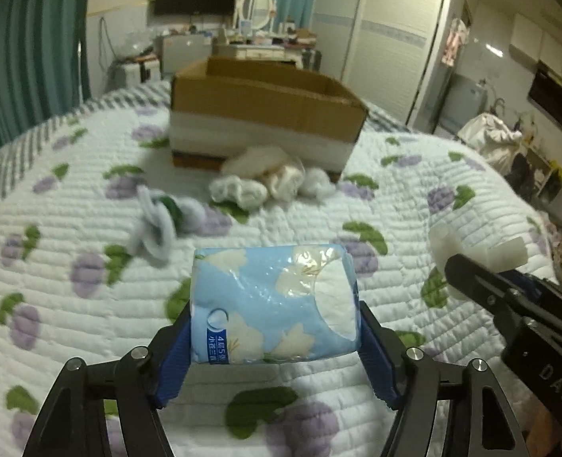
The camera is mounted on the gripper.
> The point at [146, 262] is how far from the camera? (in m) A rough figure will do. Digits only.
0.18
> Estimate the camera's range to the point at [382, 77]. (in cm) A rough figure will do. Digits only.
186
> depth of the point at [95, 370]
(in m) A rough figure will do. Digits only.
0.06
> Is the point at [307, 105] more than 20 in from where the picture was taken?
no
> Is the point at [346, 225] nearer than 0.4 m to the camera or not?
yes
